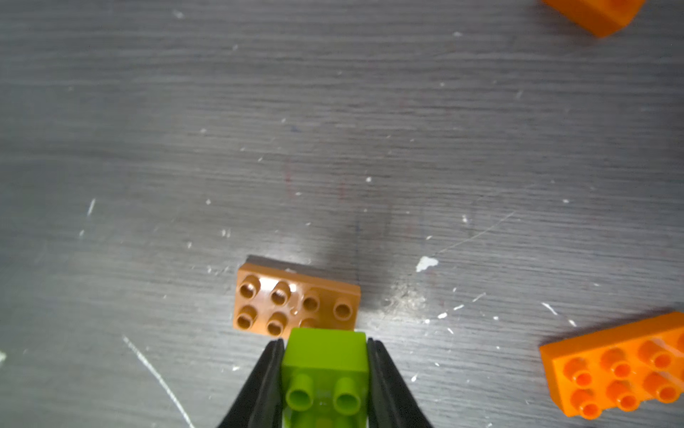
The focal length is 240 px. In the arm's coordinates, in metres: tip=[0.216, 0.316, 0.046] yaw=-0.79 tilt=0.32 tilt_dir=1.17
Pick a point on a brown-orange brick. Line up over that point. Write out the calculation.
Brown-orange brick: pixel (296, 300)
Spot straight below the gripper: (334, 351)
Offset right in the picture ≈ -0.021 m
Offset up in the picture ≈ 0.008 m
Picture right, in the arm's axes = (cos(yaw), sin(yaw)) = (cos(-0.79), sin(-0.79)) = (0.704, -0.710)
Picture up, in the arm's axes = (-sin(yaw), cos(yaw)) = (0.710, 0.704)
Move = offset right · picture right + offset up · picture up = -0.021 · (0.704, -0.710) + 0.008 · (0.710, 0.704) = (-0.009, 0.021) m
Goal = tip + move = (0.216, 0.316) + (-0.009, 0.021) = (0.207, 0.337) m
Distance to move = √((-0.009)² + 0.021²) = 0.023 m
Lined up to begin with (within 0.02 m)? 0.023 ≥ 0.02, so no
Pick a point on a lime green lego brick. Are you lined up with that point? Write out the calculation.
Lime green lego brick: pixel (325, 350)
Spot straight below the gripper: (334, 351)
Offset right in the picture ≈ -0.002 m
Offset up in the picture ≈ 0.008 m
Picture right, in the arm's axes = (cos(yaw), sin(yaw)) = (cos(-0.79), sin(-0.79)) = (0.704, -0.710)
Picture up, in the arm's axes = (-sin(yaw), cos(yaw)) = (0.710, 0.704)
Move = offset right · picture right + offset up · picture up = -0.002 · (0.704, -0.710) + 0.008 · (0.710, 0.704) = (0.004, 0.007) m
Goal = tip + move = (0.216, 0.316) + (0.004, 0.007) = (0.220, 0.323) m
Distance to move = √(0.004² + 0.007²) = 0.008 m
Lined up (within 0.02 m)? 0.008 < 0.02, so yes
